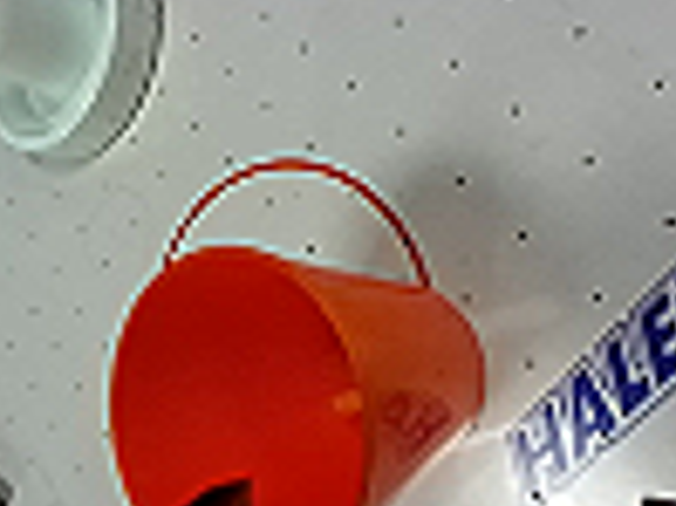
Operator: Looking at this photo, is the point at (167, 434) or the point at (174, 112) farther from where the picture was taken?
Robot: point at (174, 112)
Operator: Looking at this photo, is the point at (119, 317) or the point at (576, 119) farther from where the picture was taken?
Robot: point at (119, 317)
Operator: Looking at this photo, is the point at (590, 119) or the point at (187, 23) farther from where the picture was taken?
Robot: point at (187, 23)
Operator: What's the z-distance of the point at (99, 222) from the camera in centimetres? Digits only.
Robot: 28.3
